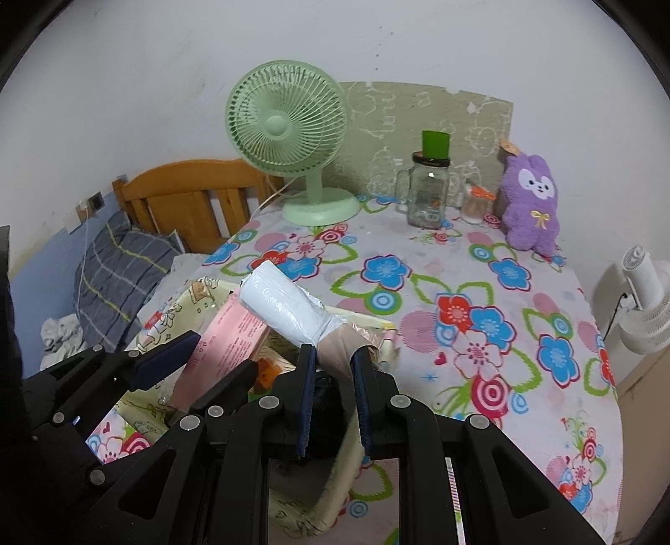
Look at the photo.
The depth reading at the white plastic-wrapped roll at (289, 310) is thirteen centimetres.
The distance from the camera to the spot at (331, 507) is nine centimetres.
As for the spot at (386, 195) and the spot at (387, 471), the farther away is the spot at (386, 195).
